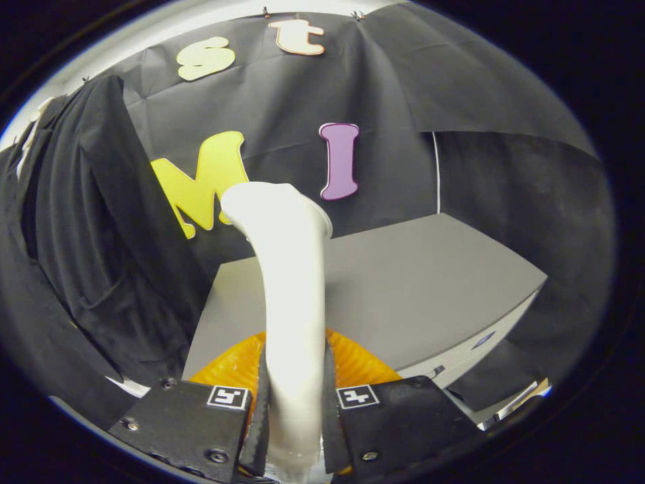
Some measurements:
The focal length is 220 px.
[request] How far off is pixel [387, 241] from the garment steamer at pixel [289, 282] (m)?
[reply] 0.333
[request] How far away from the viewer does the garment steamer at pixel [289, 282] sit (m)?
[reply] 0.127
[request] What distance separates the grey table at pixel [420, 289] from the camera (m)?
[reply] 0.271
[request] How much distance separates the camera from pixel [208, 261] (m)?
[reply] 0.626
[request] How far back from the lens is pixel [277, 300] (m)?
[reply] 0.121
